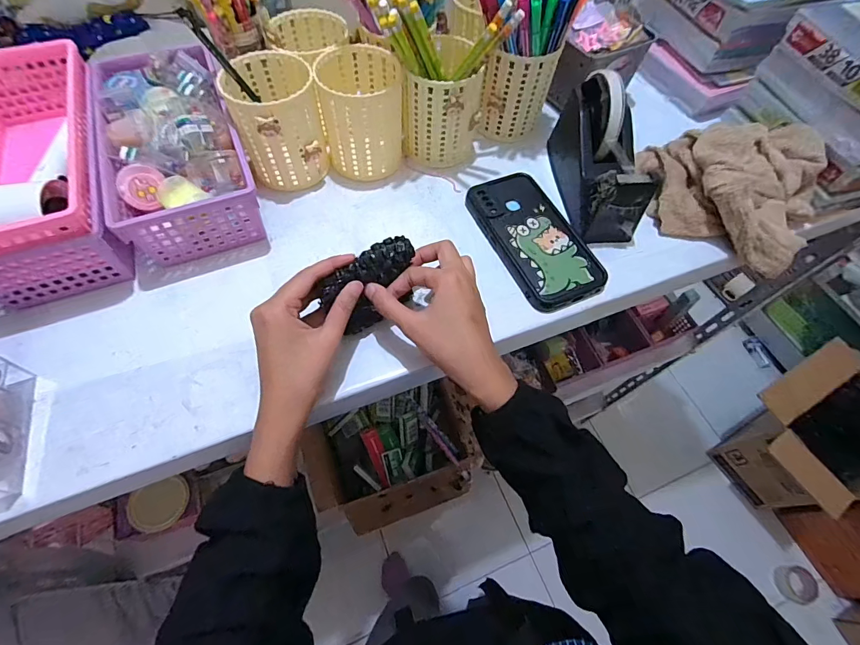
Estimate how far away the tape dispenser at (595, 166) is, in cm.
40.9
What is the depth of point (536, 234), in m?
0.409
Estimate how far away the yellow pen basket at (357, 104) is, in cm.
43.1
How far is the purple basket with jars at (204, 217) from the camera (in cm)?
41.3
